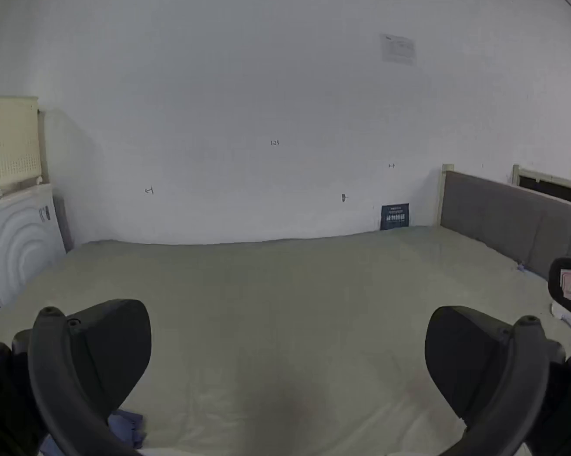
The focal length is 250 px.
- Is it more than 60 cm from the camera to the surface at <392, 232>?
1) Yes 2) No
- 1
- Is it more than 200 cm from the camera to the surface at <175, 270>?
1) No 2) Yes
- 1
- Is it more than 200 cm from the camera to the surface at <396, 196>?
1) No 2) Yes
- 1
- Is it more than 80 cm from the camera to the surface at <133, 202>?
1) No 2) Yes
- 2
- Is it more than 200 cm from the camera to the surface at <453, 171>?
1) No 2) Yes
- 1
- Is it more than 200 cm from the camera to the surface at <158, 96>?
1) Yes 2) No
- 2
